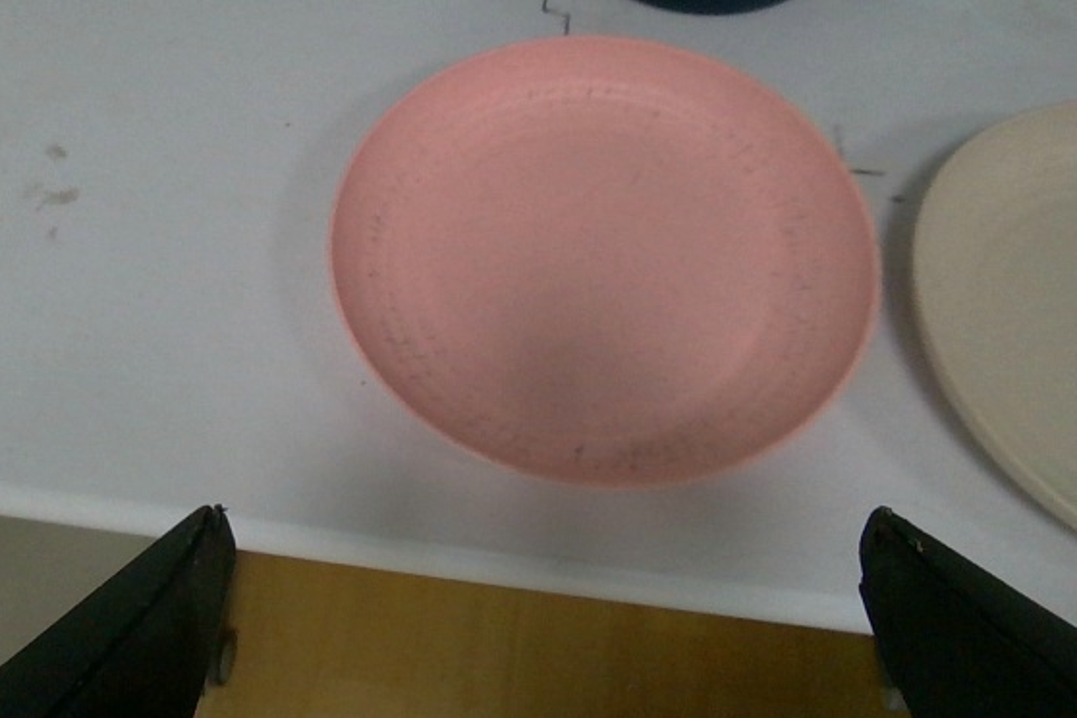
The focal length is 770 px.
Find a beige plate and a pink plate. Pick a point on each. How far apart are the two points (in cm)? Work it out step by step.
Beige plate: at (1020, 321), depth ≈ 31.6 cm
Pink plate: at (605, 253), depth ≈ 34.6 cm
Gap in the image plane ≈ 17.0 cm
Depth gap = 34.6 - 31.6 = 3.0 cm
Straight-line distance = √(gap in the image plane² + depth gap²) = √(17.0² + 3.0²) = 17.3 cm
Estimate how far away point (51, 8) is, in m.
0.438
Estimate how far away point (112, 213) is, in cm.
36.7
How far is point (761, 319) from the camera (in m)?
0.331
